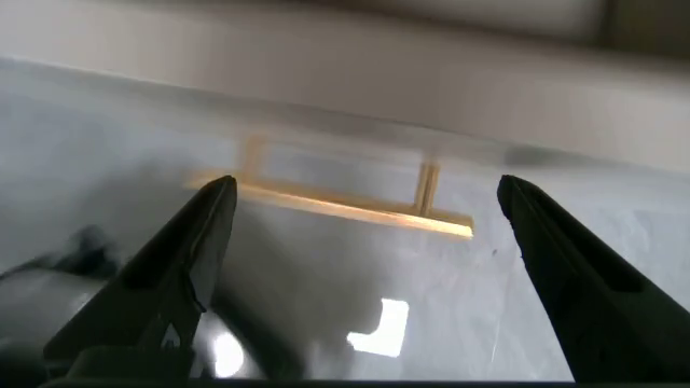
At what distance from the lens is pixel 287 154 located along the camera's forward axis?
630 millimetres

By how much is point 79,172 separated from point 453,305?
2.327 ft

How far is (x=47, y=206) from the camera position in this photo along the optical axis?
632mm

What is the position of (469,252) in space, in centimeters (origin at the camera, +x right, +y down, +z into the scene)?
(22.4, 10.6, 62.5)

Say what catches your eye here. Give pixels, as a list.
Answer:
- gold handle [345, 205]

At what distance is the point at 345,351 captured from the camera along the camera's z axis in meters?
0.625

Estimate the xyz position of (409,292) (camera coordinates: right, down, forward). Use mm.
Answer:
(117, 177, 627)

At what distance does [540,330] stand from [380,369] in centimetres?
29.6

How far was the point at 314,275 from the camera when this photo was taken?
63.1 centimetres

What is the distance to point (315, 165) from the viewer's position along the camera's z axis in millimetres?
623

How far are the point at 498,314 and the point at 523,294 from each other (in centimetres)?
5.6

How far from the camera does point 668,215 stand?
63.0cm

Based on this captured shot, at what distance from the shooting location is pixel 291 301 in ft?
2.081

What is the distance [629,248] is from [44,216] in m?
1.055

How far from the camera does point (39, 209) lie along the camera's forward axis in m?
0.632
